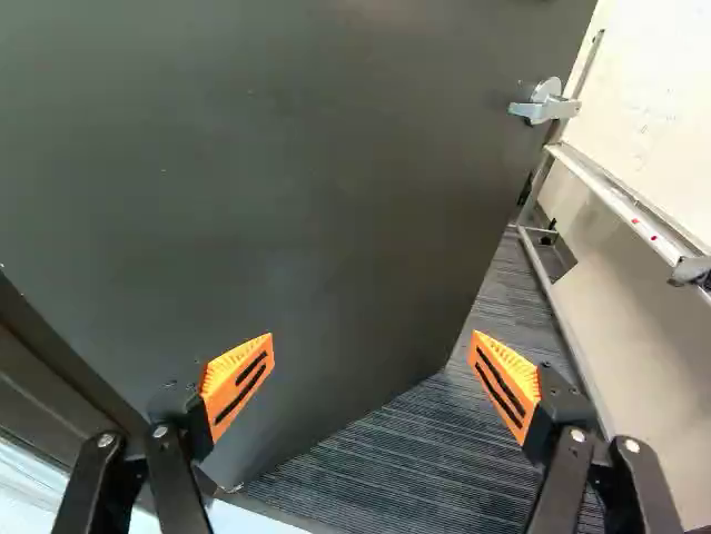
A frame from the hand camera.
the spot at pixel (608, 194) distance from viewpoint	103 cm
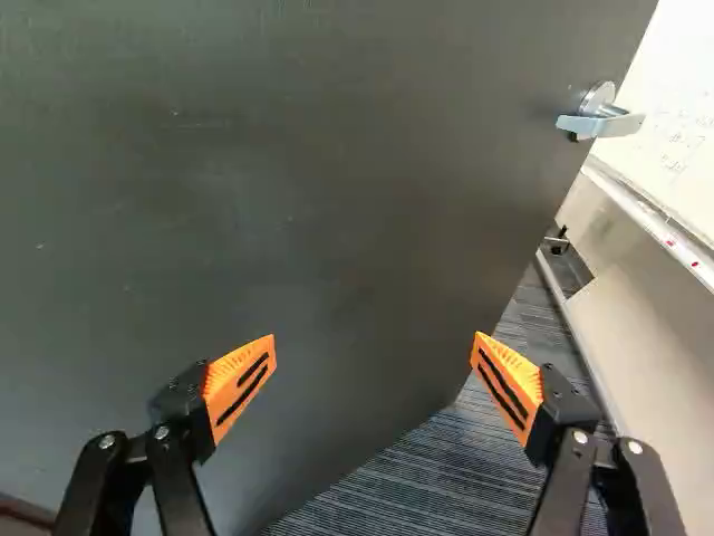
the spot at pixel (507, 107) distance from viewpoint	31 cm
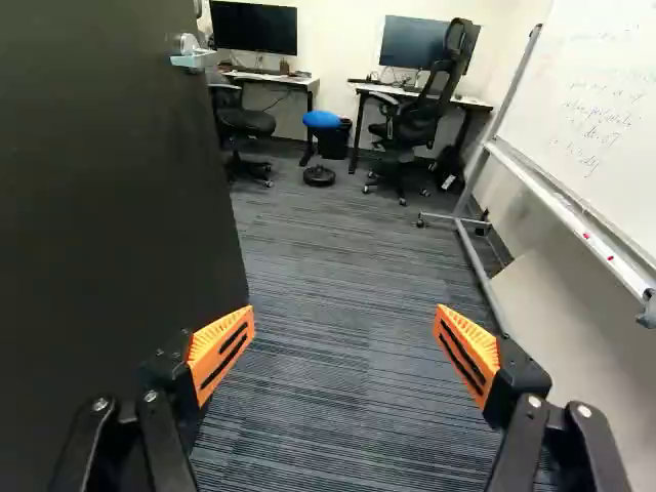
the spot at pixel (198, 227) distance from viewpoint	69 cm
